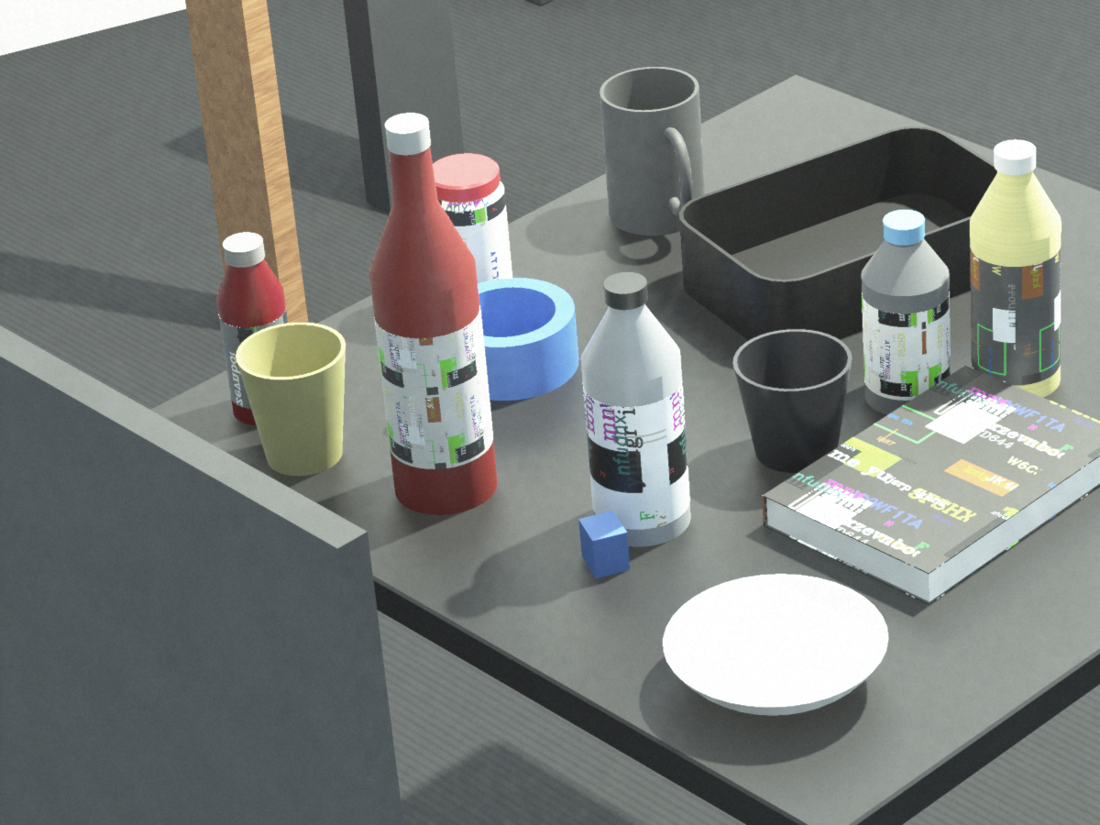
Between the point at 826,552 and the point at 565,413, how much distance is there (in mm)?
278

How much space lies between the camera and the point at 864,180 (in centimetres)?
283.7

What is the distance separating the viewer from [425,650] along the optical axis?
3.571 m

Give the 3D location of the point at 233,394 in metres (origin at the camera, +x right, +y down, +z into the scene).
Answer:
(-0.242, -0.014, 2.636)

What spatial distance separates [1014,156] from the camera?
250.0 cm

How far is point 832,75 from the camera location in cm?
461.1

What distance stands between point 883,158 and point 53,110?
209.8cm

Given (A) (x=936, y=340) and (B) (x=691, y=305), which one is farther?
(B) (x=691, y=305)

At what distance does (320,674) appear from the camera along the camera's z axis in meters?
1.813

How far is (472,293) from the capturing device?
244.1 centimetres

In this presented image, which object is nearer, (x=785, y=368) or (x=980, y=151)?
(x=785, y=368)

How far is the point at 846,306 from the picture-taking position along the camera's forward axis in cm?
267.0

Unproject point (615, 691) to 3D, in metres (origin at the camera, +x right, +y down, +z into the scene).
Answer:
(0.044, 0.187, 2.317)

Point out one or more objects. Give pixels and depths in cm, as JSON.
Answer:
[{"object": "mug", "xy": [651, 148], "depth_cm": 280.0}]

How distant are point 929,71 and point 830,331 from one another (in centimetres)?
198.9

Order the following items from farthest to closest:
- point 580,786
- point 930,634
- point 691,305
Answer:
1. point 580,786
2. point 691,305
3. point 930,634

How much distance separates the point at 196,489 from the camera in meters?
1.829

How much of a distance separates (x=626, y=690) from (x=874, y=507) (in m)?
0.243
